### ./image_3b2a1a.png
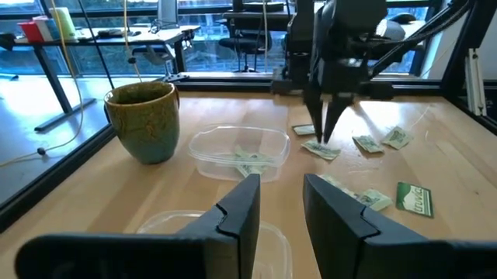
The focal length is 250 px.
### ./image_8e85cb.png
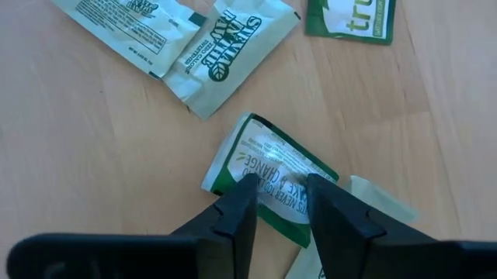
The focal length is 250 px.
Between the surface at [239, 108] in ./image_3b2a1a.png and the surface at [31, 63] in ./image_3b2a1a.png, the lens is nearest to the surface at [239, 108] in ./image_3b2a1a.png.
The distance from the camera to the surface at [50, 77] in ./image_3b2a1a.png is 2.40 m.
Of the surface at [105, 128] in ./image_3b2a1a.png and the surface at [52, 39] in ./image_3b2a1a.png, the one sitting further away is the surface at [52, 39] in ./image_3b2a1a.png.
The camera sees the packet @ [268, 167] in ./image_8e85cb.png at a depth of 0.11 m.
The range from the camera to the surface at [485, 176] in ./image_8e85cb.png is 0.11 m.
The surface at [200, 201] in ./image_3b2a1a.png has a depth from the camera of 0.33 m.
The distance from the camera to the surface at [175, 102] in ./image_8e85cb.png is 0.11 m.
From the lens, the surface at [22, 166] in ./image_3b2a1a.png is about 1.88 m away.
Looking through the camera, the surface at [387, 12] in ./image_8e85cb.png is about 0.11 m away.
